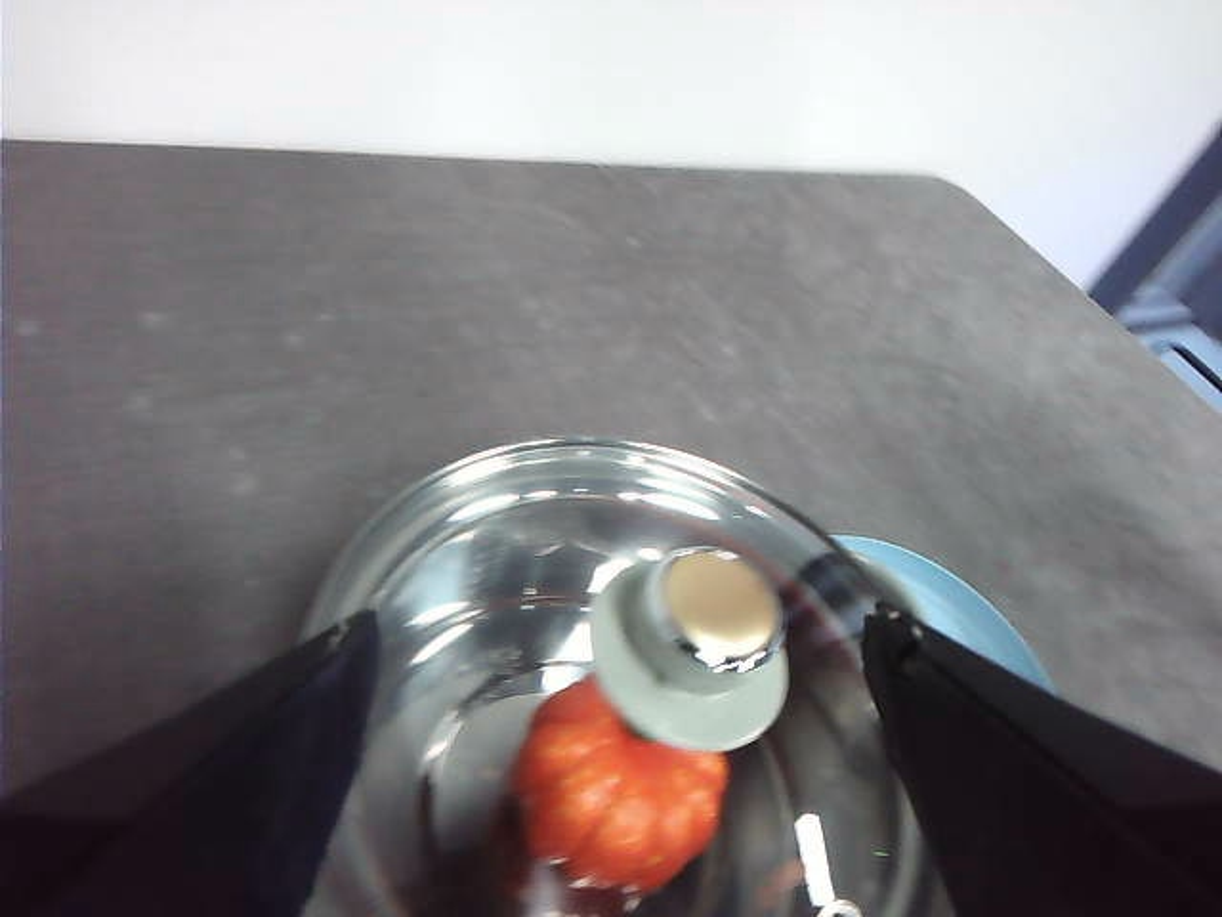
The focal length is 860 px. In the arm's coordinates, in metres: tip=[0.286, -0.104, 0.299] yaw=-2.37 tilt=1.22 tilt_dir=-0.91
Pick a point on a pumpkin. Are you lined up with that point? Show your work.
Pumpkin: at (617, 803)
Where the gripper would land if it went straight down: below the image
Gap right in the image ≈ 0.047 m
Gap up in the image ≈ 0.061 m
Image right, in the arm's axes = (cos(yaw), sin(yaw)) = (cos(-2.37), sin(-2.37)) = (-0.717, -0.697)
Image up, in the arm's axes = (-sin(yaw), cos(yaw)) = (0.697, -0.717)
Move = gap right * image right + gap up * image up = 0.047 * (-0.717, -0.697) + 0.061 * (0.697, -0.717) = (0.009, -0.076) m
New position = tip + move = (0.286, -0.104) + (0.009, -0.076) = (0.295, -0.180) m
Distance to move = sqrt(0.009^2 + (-0.076)^2) = 0.077 m
Lined up (within 0.02 m)? 0.077 >= 0.02, so no
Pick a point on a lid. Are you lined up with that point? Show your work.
Lid: at (573, 574)
Where the gripper would land if it went straight down: below the image
Gap right in the image ≈ 0.031 m
Gap up in the image ≈ 0.172 m
Image right, in the arm's axes = (cos(yaw), sin(yaw)) = (cos(-2.37), sin(-2.37)) = (-0.717, -0.697)
Image up, in the arm's axes = (-sin(yaw), cos(yaw)) = (0.697, -0.717)
Move = gap right * image right + gap up * image up = 0.031 * (-0.717, -0.697) + 0.172 * (0.697, -0.717) = (0.098, -0.145) m
New position = tip + move = (0.286, -0.104) + (0.098, -0.145) = (0.384, -0.249) m
Distance to move = sqrt(0.098^2 + (-0.145)^2) = 0.175 m
Lined up (within 0.02 m)? 0.175 >= 0.02, so no
